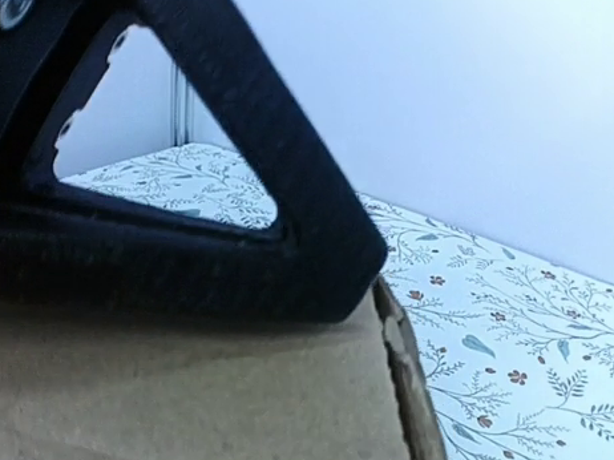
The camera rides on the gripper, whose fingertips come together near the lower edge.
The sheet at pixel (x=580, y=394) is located 30.4 cm from the end effector's fingertips.
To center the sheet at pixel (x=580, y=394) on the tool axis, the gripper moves 21.4 cm right and 15.8 cm down.
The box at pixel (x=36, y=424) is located 6.6 cm from the end effector's fingertips.
